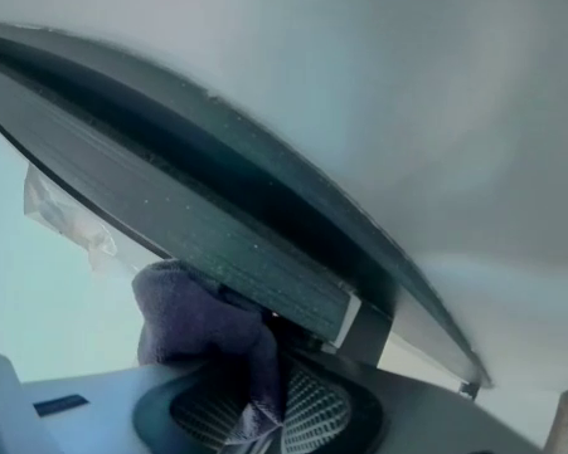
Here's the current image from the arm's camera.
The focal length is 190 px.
1. Please tell me the depth of the spot at pixel (212, 304) as seen from the camera.
The picture puts the spot at pixel (212, 304) at a depth of 9.1 cm.
2. need distance the spot at pixel (212, 304) to the cloth @ (197, 316)
The direct distance between the spot at pixel (212, 304) and the cloth @ (197, 316) works out to 1.1 cm.
3. How far away does the cloth @ (197, 316) sit from the point where this was shot?
The estimated depth of the cloth @ (197, 316) from the camera is 8.8 cm.
4. How much farther into the scene does the spot at pixel (132, 318) lie than the spot at pixel (160, 195)?
The front-to-back separation from the spot at pixel (160, 195) back to the spot at pixel (132, 318) is 17.6 cm.
